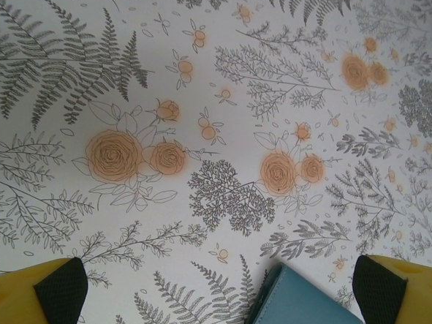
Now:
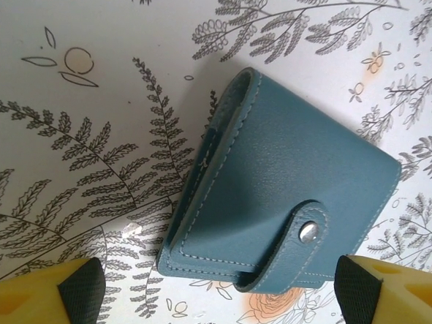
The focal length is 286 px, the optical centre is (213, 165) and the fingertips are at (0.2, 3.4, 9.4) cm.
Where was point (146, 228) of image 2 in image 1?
out of view
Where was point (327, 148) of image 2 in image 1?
[316, 303]
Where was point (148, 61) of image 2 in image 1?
[244, 256]
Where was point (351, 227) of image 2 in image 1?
out of view
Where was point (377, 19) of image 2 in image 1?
[337, 244]
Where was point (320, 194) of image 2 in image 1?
out of view
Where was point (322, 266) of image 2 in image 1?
out of view
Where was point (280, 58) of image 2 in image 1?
[293, 258]
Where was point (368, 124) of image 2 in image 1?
[341, 295]
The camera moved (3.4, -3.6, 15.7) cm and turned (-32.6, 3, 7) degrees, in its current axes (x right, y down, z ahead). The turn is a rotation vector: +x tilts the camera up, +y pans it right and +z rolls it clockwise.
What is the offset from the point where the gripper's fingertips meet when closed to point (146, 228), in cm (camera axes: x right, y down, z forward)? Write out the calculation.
Same point in image 1: out of view, so can't triangulate
Estimated depth ≈ 10.5 cm
Right of the camera = (x − centre x) × depth ÷ focal length = (146 − 213) × 10.5 ÷ 286 = -2.5 cm
Down from the camera = (y − centre y) × depth ÷ focal length = (228 − 165) × 10.5 ÷ 286 = 2.3 cm
Offset = (right, down, depth) − fingertips = (-2.5, 2.3, 10.5) − (0.2, 3.4, 9.4) = (-2.7, -1.1, 1.1) cm
Would the fingertips close on that exact spot? maybe
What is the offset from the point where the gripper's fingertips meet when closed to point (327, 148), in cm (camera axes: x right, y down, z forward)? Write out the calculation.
Same point in image 1: (316, 303)
Lens distortion: small
With the camera's turn undone = (316, 303) rotated by (32.6, -3, -7) degrees = (296, 119)
Shift in x = 296 − 327 = -31 px
Pixels from centre = 296 − 213 = 83 px
Depth = (focal length × move right − pixels from centre × move ahead) ÷ shift = (286 × 3.4 − 83 × 15.7) ÷ (-31) = (972.4 − 1303.1) ÷ (-31) = -330.7 ÷ (-31) = 10.7 cm
Right of the camera = (x − centre x) × depth ÷ focal length = (327 − 213) × 10.7 ÷ 286 = 4.3 cm
Down from the camera = (y − centre y) × depth ÷ focal length = (148 − 165) × 10.7 ÷ 286 = -0.6 cm
Offset = (right, down, depth) − fingertips = (4.3, -0.6, 10.7) − (0.2, 3.4, 9.4) = (4.1, -4.0, 1.3) cm
Would the fingertips close on that exact spot? no
